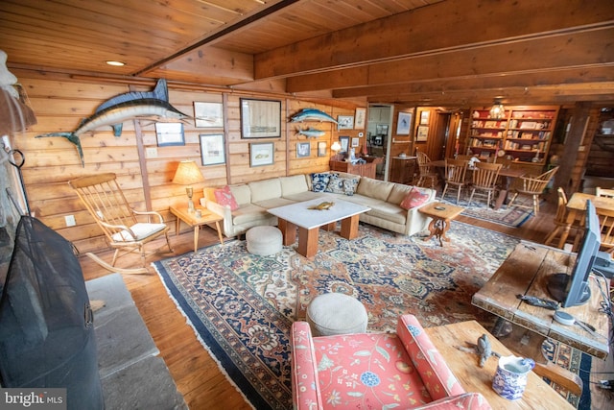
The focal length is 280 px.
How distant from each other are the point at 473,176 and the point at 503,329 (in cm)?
425

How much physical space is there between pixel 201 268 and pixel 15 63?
8.61 ft

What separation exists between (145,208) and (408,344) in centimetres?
357

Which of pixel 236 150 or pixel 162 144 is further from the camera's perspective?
pixel 236 150

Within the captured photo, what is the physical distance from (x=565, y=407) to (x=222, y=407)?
1.71m

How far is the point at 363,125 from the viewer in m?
6.54

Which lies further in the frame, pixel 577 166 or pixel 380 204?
pixel 577 166

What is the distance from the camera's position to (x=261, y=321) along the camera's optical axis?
2342 mm

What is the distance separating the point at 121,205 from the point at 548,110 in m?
9.38

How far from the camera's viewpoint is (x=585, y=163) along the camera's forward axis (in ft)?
21.1

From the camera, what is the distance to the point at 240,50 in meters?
3.10

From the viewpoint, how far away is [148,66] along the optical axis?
2.72 m

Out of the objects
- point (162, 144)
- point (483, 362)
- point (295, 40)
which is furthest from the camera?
point (162, 144)

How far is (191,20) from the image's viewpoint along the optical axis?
1.46m

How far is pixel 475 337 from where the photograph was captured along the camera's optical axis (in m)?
1.54

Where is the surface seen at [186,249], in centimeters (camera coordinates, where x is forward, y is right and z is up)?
(363, -158, -58)

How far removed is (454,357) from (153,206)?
12.3 feet

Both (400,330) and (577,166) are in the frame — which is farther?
(577,166)

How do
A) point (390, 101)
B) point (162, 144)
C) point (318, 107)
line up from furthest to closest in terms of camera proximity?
point (390, 101)
point (318, 107)
point (162, 144)

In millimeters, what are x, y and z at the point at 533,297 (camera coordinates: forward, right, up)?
(1920, 1577, -640)

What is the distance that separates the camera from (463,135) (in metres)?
8.89

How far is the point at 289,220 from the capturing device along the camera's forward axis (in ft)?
11.2

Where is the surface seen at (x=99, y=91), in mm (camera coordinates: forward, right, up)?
(3119, -2346, 1278)
